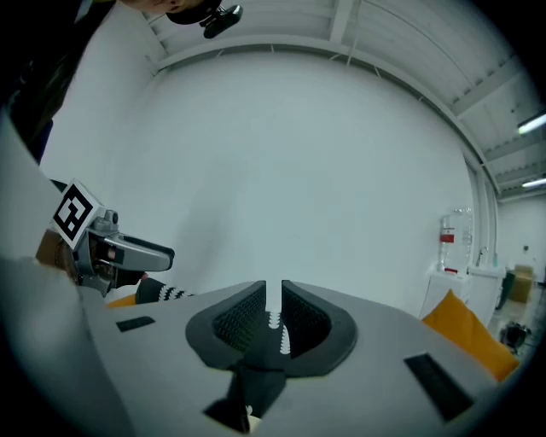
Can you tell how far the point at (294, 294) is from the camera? 8.7 centimetres
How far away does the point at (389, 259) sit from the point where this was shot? 54.2 centimetres
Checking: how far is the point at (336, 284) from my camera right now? 54.2 centimetres
